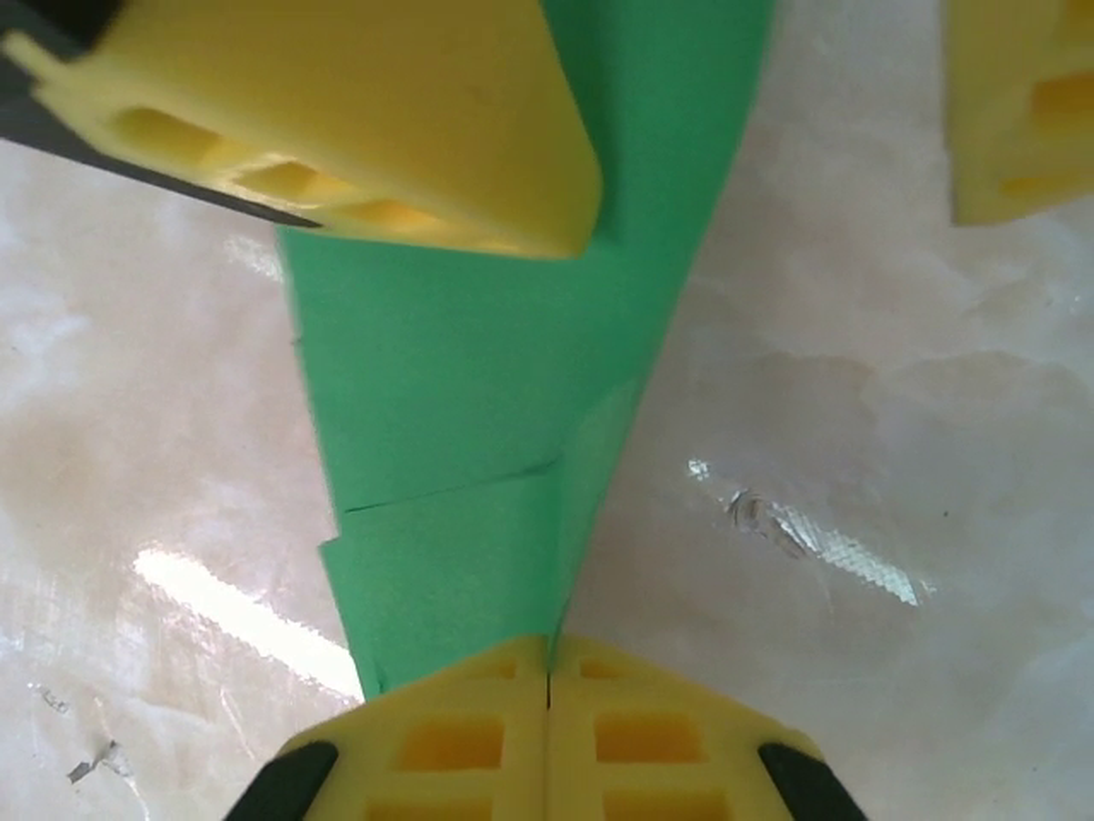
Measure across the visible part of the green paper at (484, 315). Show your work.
Real size ≈ 6.7 cm
Endpoints: (284, 241), (646, 376)
Size in pixels = √((646 - 284)² + (376 - 241)²) = 386 px
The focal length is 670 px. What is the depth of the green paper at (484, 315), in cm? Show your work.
Depth = focal length · real size / size in pixels = 670 · 6.7 / 386 = 11.6 cm
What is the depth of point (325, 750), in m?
0.06
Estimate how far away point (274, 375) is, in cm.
11.8
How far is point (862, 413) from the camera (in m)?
0.11
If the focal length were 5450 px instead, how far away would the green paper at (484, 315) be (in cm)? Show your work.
Depth = focal length · real size / size in pixels = 5450 · 6.7 / 386 = 94.6 cm
